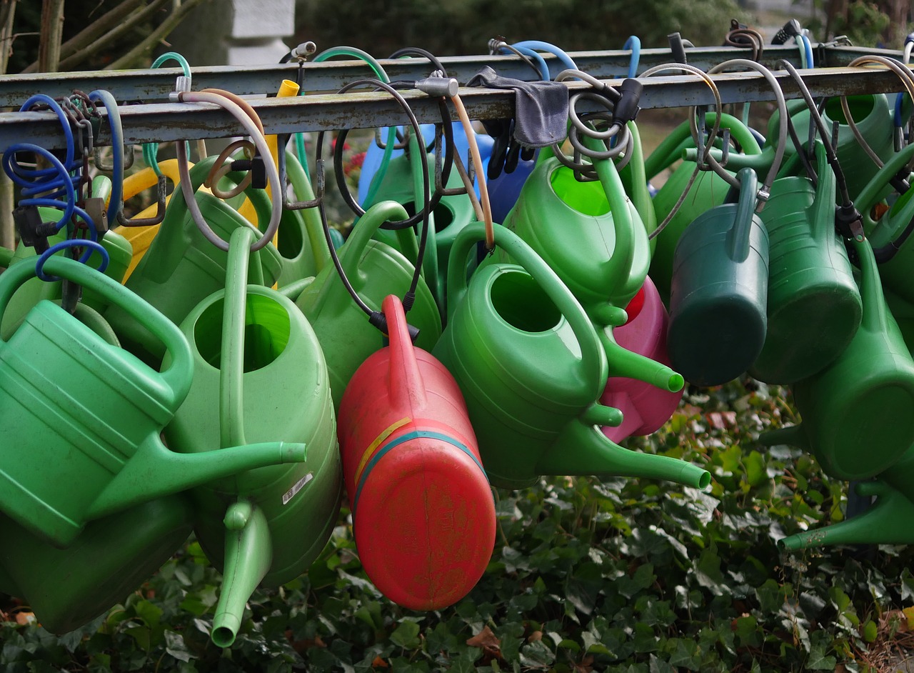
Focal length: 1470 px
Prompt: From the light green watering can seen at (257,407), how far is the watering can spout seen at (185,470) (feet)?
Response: 0.4 ft

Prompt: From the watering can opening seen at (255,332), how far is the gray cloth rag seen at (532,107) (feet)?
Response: 1.4 ft

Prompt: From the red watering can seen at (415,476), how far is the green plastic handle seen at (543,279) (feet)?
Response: 0.8 ft

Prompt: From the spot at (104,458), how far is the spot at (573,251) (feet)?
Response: 1.9 ft

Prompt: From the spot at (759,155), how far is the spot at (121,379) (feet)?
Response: 3.0 ft

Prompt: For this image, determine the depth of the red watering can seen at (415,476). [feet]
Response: 5.0 ft

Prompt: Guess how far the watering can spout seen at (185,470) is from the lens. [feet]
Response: 4.7 ft

